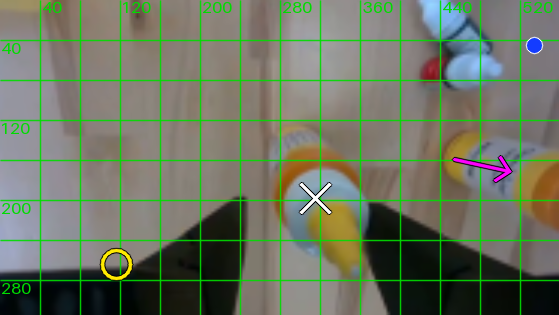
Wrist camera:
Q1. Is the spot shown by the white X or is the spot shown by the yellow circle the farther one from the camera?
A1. the spot shown by the yellow circle

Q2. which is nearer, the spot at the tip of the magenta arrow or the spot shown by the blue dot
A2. the spot at the tip of the magenta arrow

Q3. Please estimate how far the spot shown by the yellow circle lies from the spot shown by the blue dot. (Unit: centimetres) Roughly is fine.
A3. about 30 cm

